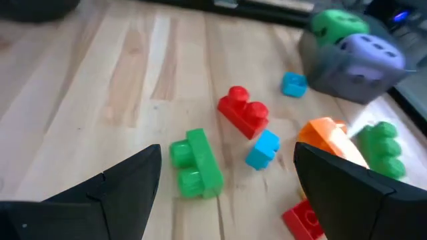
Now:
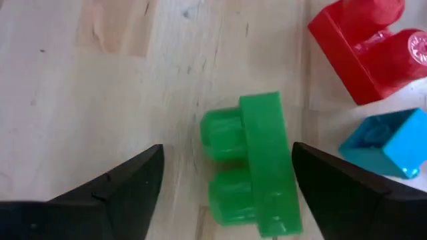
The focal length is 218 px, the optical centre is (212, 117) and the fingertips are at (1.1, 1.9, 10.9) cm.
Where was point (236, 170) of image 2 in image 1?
[189, 167]
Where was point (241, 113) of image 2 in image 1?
[187, 140]
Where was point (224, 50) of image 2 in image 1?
[177, 122]
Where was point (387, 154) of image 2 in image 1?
[257, 148]
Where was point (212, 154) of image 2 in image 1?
[176, 161]
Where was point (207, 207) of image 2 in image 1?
[177, 198]
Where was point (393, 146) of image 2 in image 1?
[259, 145]
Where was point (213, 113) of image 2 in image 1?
[174, 143]
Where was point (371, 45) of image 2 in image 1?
[244, 110]
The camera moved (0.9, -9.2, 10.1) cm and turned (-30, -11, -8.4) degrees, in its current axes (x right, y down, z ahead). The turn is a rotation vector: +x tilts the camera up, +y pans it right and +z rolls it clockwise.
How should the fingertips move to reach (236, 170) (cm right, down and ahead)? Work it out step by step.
Same point in image 1: (189, 167)
Lens distortion: small
Corrected for the turn = (189, 167) rotated by (30, 11, 8.4) degrees = (233, 49)
Parallax in y = 49 − 170 = -121 px
Pixels from centre = 49 − 117 = -68 px
Depth = (focal length × move down − pixels from centre × move ahead) / parallax = (218 × (-9.2) − (-68) × 10.1) / (-121) = (-2005.6 − (-686.8)) / (-121) = -1318.8 / (-121) = 10.9 cm
Right of the camera = (x − centre x) × depth / focal length = (236 − 212) × 10.9 / 218 = 1.2 cm
Down from the camera = (y − centre y) × depth / focal length = (170 − 117) × 10.9 / 218 = 2.7 cm
Offset = (right, down, depth) − fingertips = (1.2, 2.7, 10.9) − (1.1, 1.9, 10.9) = (0.1, 0.8, 0.0) cm
Would closing now pinch that exact spot? yes
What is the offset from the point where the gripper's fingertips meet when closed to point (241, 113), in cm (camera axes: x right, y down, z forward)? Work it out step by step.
Same point in image 1: (187, 140)
Lens distortion: small
Corrected for the turn = (187, 140) rotated by (30, 11, 8.4) degrees = (235, 19)
Parallax in y = 19 − 113 = -94 px
Pixels from centre = 19 − 117 = -98 px
Depth = (focal length × move down − pixels from centre × move ahead) / parallax = (218 × (-9.2) − (-98) × 10.1) / (-94) = (-2005.6 − (-989.8)) / (-94) = -1015.8 / (-94) = 10.8 cm
Right of the camera = (x − centre x) × depth / focal length = (241 − 212) × 10.8 / 218 = 1.4 cm
Down from the camera = (y − centre y) × depth / focal length = (113 − 117) × 10.8 / 218 = -0.2 cm
Offset = (right, down, depth) − fingertips = (1.4, -0.2, 10.8) − (1.1, 1.9, 10.9) = (0.3, -2.1, -0.1) cm
Would closing now pinch that exact spot? no
